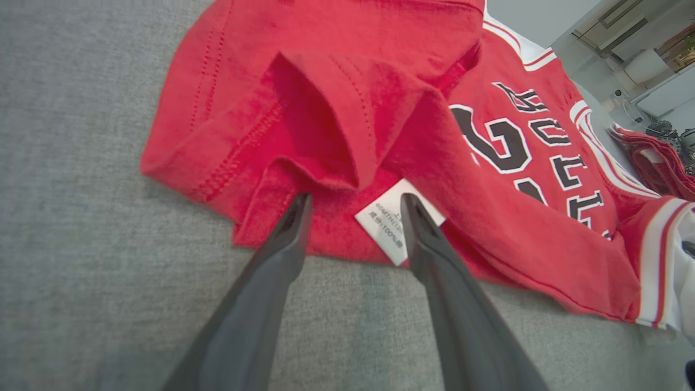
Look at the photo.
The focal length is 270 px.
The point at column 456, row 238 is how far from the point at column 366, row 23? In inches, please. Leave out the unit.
5.1
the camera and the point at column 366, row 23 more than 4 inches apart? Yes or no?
yes
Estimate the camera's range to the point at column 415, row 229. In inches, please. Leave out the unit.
3.3
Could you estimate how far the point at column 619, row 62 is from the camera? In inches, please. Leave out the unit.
108.5
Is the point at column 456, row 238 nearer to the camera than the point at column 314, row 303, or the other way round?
point at column 314, row 303
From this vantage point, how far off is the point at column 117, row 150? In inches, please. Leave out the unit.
2.9
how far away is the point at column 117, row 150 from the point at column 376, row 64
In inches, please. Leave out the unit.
3.5
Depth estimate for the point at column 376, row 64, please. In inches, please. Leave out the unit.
4.0
